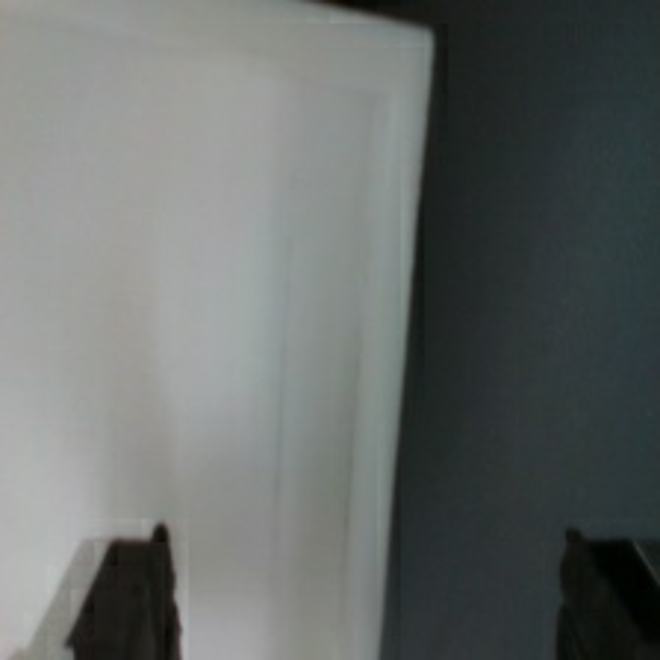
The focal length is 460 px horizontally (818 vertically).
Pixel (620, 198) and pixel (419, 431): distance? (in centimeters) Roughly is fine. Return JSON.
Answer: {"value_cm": 9}
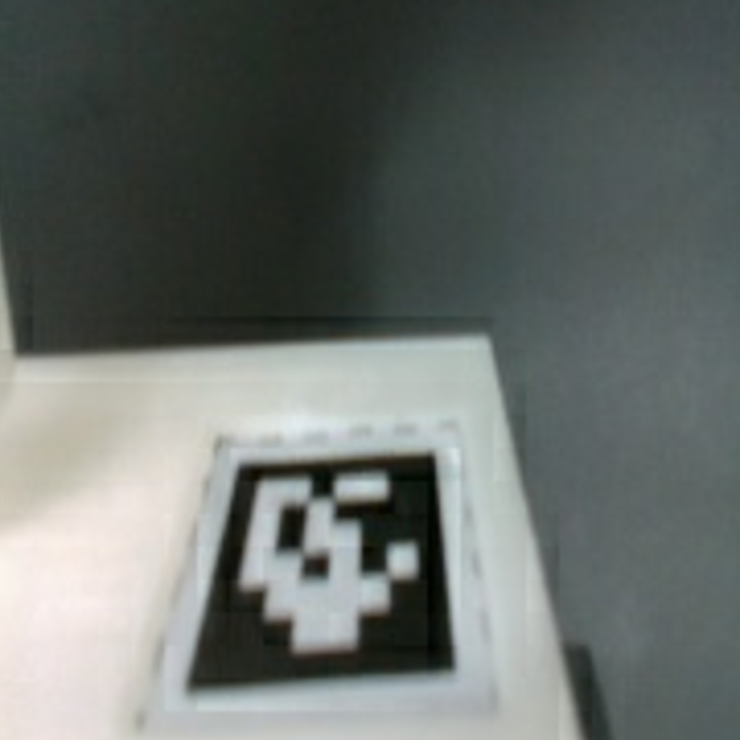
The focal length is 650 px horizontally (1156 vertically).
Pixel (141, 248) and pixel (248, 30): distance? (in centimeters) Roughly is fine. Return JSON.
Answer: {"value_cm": 3}
